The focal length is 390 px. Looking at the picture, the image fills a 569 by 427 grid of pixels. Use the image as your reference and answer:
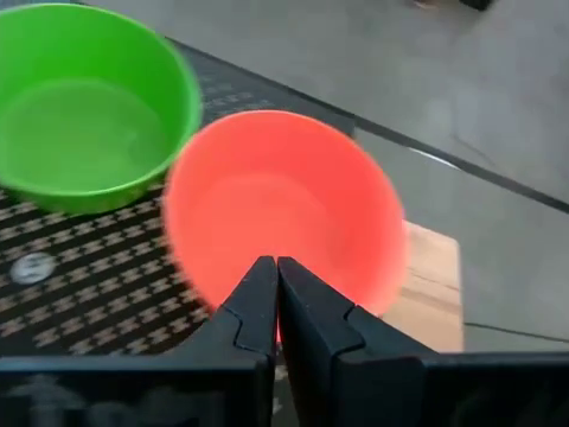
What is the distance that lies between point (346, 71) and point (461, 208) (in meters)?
0.858

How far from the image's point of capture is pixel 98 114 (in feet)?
0.737

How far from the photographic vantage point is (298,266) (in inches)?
3.88

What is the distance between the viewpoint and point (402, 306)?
1.417 feet

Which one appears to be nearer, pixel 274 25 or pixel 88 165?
pixel 88 165

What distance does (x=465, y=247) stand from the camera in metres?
1.725

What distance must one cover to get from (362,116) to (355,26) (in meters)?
0.661

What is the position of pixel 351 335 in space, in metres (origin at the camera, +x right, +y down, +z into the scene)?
(0.011, 0.020, 0.065)

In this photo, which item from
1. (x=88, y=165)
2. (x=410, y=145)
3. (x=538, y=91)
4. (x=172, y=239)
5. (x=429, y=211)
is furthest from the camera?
(x=538, y=91)

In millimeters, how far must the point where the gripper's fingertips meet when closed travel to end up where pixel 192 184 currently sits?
88

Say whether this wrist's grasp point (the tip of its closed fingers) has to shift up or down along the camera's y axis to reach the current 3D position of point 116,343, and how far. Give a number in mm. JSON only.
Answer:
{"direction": "down", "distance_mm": 44}

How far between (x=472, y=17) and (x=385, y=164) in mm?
1643

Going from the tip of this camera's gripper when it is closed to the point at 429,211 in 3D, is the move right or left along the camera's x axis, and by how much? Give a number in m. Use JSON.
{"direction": "right", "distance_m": 0.625}

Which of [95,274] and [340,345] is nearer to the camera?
[340,345]

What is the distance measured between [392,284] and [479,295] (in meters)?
1.643

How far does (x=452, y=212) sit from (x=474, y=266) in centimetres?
24.8

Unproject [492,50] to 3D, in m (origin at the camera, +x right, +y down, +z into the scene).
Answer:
(1.322, -1.042, 2.573)

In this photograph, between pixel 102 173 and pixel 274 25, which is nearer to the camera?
pixel 102 173

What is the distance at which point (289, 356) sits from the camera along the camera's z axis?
0.301 feet

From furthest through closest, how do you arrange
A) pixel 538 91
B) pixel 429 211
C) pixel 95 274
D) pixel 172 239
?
pixel 538 91
pixel 429 211
pixel 95 274
pixel 172 239

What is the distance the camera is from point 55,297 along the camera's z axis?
175 mm

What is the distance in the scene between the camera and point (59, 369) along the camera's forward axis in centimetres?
3.2

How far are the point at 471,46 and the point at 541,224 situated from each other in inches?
48.11

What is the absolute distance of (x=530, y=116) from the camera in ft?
7.762

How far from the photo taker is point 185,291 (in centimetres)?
20.0

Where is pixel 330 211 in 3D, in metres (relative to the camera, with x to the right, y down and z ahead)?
(0.024, -0.001, 0.213)

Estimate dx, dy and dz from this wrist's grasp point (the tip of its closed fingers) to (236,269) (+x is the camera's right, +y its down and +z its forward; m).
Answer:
(-0.023, 0.009, 0.071)
